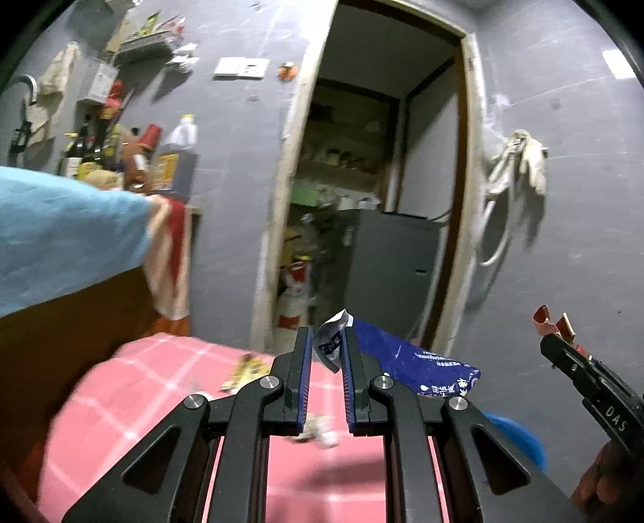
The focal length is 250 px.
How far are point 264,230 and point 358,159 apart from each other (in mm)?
1559

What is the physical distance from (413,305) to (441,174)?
0.799 meters

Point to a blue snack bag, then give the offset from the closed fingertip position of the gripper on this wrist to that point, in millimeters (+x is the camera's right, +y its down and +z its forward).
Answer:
(407,358), offset (51, 18, 6)

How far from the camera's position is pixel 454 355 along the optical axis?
0.906 metres

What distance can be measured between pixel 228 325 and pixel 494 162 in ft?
3.614

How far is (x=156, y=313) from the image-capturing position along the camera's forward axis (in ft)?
1.441

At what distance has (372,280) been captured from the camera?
1.178m

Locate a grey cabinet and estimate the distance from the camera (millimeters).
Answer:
(387, 266), 1182 millimeters

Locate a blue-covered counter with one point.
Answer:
(60, 237)

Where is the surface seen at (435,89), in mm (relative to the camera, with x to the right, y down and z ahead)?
(809, -1306, 1288)

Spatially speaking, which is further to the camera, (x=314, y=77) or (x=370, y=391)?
(x=314, y=77)

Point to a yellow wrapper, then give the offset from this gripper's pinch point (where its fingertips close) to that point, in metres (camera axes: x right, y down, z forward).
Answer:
(246, 370), offset (-0.110, 0.108, 0.191)

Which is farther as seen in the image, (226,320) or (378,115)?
(378,115)

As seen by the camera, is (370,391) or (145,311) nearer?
(370,391)

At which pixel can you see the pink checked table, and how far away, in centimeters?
(133, 394), 20.2 centimeters

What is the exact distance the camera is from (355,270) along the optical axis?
1.149 meters

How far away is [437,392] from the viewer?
0.128 metres

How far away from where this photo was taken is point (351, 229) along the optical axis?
118.3 centimetres

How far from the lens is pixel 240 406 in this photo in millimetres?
62

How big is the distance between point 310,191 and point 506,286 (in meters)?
1.488

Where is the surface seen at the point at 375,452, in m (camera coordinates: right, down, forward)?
(0.060, 0.210, 0.225)

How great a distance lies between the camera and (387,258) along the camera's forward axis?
117.4 cm
